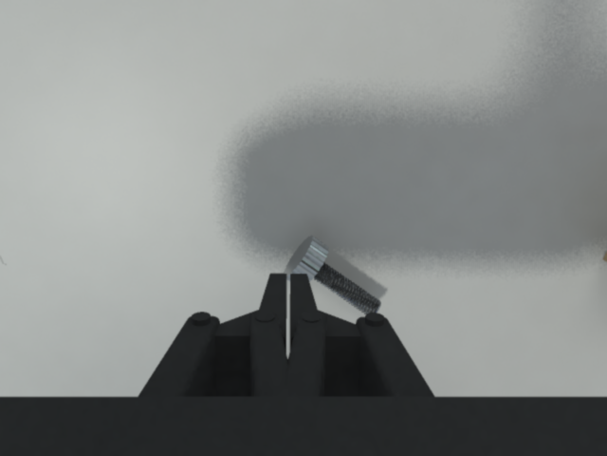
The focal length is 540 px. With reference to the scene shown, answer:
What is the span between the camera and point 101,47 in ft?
0.618

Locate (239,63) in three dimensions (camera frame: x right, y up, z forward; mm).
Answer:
(-23, 59, 191)

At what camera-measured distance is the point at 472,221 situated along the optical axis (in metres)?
0.210

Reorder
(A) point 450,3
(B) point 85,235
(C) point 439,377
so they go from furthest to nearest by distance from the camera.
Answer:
(C) point 439,377
(B) point 85,235
(A) point 450,3

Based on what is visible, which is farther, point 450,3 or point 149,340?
point 149,340

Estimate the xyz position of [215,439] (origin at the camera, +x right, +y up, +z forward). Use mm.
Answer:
(-11, -26, 67)

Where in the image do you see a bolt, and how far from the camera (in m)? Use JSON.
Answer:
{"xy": [317, 269], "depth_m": 0.194}

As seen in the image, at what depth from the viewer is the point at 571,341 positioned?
0.226m

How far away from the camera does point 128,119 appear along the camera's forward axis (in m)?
0.196

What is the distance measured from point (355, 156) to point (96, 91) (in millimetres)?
97

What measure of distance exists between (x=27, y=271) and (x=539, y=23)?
0.213 meters

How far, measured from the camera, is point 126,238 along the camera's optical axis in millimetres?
209

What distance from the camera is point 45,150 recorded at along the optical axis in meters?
0.198

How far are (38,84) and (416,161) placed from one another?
0.141 meters

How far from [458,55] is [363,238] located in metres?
0.076

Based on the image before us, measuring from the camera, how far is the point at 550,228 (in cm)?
21.1

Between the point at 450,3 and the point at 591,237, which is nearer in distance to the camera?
the point at 450,3

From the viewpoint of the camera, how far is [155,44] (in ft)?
0.618
